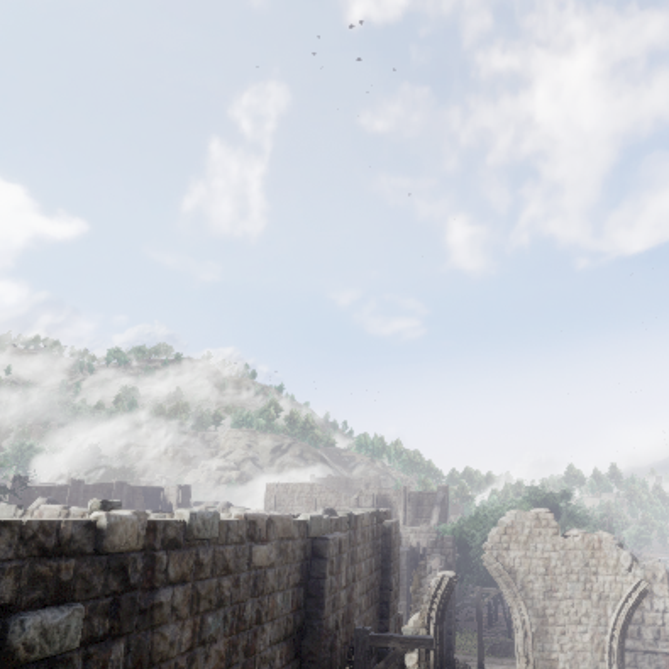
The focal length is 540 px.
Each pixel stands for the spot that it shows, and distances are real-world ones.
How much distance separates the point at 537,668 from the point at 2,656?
17776 millimetres

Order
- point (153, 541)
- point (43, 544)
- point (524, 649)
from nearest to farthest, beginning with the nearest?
point (43, 544) < point (153, 541) < point (524, 649)

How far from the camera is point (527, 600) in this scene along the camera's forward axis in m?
18.0

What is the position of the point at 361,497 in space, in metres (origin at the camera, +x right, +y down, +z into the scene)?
(4.23, 21.83, 72.02)

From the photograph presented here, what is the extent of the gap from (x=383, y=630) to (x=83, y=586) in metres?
11.7

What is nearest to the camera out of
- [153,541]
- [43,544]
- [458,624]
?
[43,544]

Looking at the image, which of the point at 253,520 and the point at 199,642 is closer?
the point at 199,642

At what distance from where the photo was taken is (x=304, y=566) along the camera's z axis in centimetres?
1065

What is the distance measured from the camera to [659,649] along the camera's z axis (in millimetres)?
24075

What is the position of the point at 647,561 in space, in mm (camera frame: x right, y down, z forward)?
(16846, 12280, 27024)

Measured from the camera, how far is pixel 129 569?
6.38 meters

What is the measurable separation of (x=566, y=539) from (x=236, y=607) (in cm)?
1415

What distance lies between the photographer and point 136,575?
6465mm

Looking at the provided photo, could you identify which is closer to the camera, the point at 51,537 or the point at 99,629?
the point at 51,537

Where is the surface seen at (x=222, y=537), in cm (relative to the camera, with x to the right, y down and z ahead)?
(-151, 295, 810)

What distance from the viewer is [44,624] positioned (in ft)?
17.1

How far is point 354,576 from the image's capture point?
44.3 ft

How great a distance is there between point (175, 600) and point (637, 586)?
16.3 metres

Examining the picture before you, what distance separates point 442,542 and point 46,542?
86.0 feet

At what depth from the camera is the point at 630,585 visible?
669 inches

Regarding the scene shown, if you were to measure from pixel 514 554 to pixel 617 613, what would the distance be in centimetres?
366

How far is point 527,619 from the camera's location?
58.0ft

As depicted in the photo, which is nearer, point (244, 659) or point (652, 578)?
point (244, 659)
